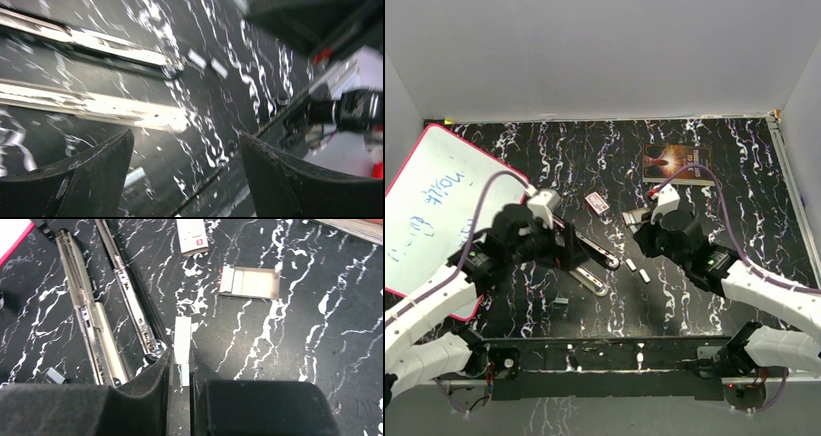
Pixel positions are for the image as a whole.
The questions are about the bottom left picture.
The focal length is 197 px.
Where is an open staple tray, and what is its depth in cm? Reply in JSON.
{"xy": [250, 282], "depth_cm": 26.3}
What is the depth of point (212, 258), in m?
0.286
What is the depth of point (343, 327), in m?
0.238
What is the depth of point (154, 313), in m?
0.285
